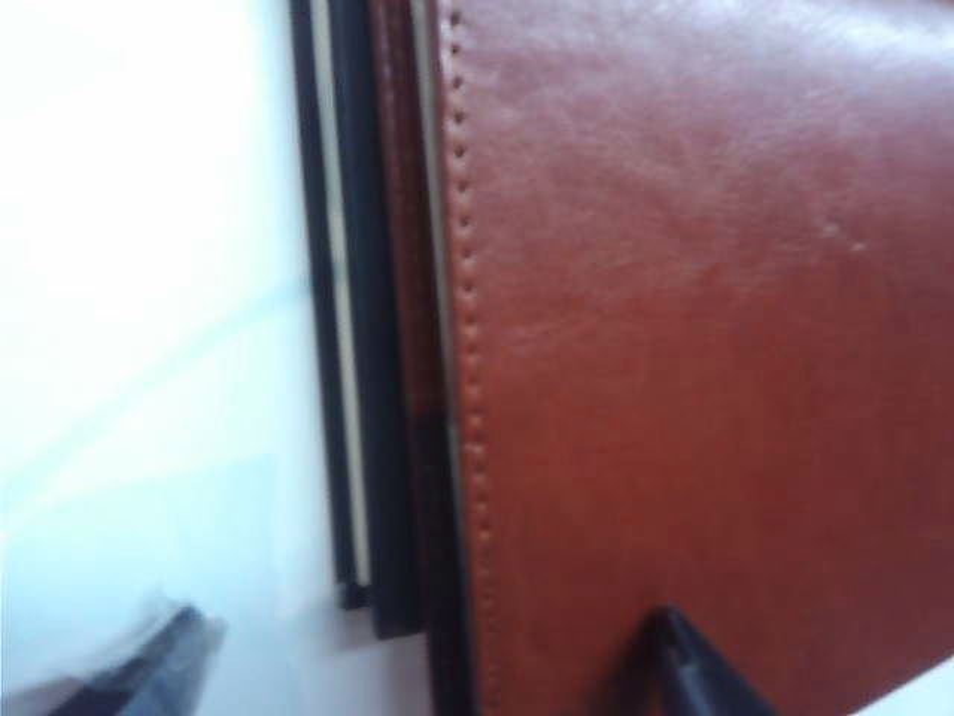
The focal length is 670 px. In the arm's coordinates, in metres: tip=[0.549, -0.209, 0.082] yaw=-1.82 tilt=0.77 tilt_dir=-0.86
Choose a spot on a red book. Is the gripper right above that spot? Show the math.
Red book: pixel (699, 330)
Where the gripper would land: (395, 612)
Gap right in the image ≈ 0.037 m
Gap up in the image ≈ 0.045 m
Image right, in the arm's axes = (cos(yaw), sin(yaw)) = (cos(-1.82), sin(-1.82)) = (-0.247, -0.969)
Image up, in the arm's axes = (-sin(yaw), cos(yaw)) = (0.969, -0.247)
Move = gap right × image right + gap up × image up = 0.037 × (-0.247, -0.969) + 0.045 × (0.969, -0.247) = (0.034, -0.047) m
Target = tip + move = (0.549, -0.209) + (0.034, -0.047) = (0.583, -0.256) m
Length of the move = √(0.034² + (-0.047)²) = 0.058 m
Lined up (within 0.02 m)? 0.058 ≥ 0.02, so no
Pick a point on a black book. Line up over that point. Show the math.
Black book: pixel (385, 448)
Where the gripper would land: (395, 612)
Gap right in the image ≈ -0.004 m
Gap up in the image ≈ 0.026 m
Image right, in the arm's axes = (cos(yaw), sin(yaw)) = (cos(-1.82), sin(-1.82)) = (-0.247, -0.969)
Image up, in the arm's axes = (-sin(yaw), cos(yaw)) = (0.969, -0.247)
Move = gap right × image right + gap up × image up = -0.004 × (-0.247, -0.969) + 0.026 × (0.969, -0.247) = (0.026, -0.003) m
Target = tip + move = (0.549, -0.209) + (0.026, -0.003) = (0.575, -0.212) m
Length of the move = √(0.026² + (-0.003)²) = 0.026 m
Lined up already (within 0.02 m)? 0.026 ≥ 0.02, so no
